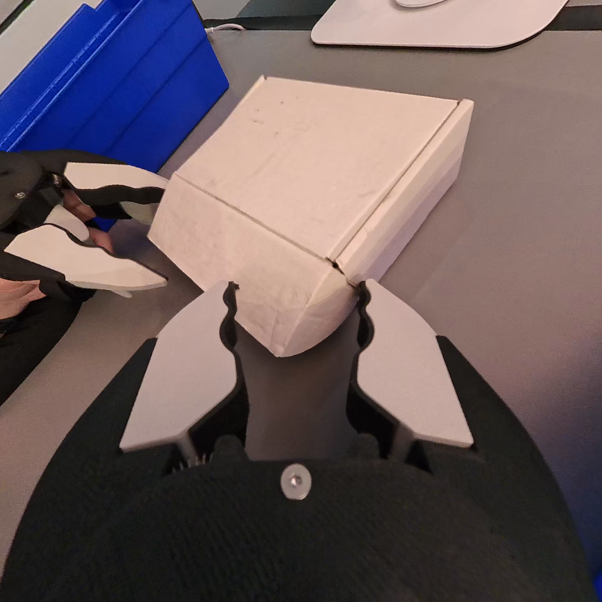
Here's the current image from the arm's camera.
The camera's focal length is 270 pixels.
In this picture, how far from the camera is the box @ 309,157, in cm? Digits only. 14.7
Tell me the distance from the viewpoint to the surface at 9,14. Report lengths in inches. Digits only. 65.1
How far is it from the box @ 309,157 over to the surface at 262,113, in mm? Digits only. 67
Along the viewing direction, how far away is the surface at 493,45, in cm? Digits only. 19.3
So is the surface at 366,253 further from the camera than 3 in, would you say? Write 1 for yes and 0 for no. 1
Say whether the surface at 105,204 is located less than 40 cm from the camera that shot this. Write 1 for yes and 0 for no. 1
